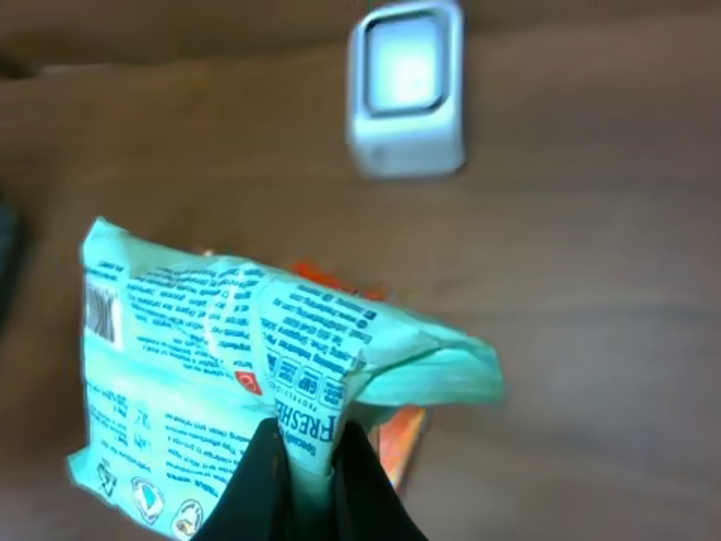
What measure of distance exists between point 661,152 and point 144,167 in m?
0.528

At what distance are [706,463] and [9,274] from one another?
719 mm

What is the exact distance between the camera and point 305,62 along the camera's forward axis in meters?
0.542

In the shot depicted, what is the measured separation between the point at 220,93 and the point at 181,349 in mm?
532

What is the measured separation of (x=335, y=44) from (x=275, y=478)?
54.5 centimetres

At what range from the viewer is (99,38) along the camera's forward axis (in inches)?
25.30

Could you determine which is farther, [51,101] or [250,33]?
[51,101]

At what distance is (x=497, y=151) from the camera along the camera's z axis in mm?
437

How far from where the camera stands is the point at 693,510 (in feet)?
1.058

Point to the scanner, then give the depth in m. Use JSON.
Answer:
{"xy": [406, 90], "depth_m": 0.401}

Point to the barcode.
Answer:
(101,313)

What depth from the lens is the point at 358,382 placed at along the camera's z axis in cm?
8.1

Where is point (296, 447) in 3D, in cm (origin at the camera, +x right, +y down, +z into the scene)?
(-1.0, 2.9, 7.8)

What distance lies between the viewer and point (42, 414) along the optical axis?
51.1 cm

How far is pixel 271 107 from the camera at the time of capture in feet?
1.766

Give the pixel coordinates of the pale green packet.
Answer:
[248,374]

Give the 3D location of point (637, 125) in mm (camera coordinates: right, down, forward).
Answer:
(220, -116, 406)

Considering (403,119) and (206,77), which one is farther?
(206,77)

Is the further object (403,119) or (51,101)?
(51,101)

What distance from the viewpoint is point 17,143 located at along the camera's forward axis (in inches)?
26.89
